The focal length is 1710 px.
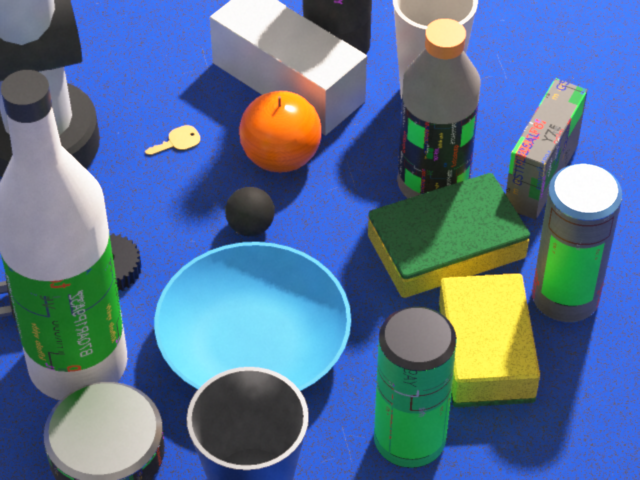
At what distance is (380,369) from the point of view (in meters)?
1.176

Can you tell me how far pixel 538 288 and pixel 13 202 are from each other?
1.379 feet

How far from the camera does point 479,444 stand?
1.262 m

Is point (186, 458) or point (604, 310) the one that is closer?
point (186, 458)

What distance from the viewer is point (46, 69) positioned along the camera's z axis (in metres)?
1.337

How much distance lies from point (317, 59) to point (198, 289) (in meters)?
0.231

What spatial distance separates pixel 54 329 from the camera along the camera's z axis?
1212 millimetres

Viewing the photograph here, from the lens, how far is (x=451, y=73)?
51.13 inches

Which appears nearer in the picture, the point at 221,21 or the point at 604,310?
the point at 604,310

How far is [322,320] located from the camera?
1318 millimetres

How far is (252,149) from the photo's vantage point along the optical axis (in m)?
1.393

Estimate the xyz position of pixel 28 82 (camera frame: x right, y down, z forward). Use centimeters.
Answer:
(-18.3, -9.9, 107.5)

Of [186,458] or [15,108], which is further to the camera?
[186,458]

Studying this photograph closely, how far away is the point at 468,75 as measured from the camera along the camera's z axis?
4.295 ft

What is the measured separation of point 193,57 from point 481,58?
0.832 ft

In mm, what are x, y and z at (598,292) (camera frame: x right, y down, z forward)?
(213, 40, 1312)

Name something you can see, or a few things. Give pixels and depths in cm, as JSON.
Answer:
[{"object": "cup", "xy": [248, 425], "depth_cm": 123.7}]

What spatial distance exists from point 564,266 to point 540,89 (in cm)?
26.0
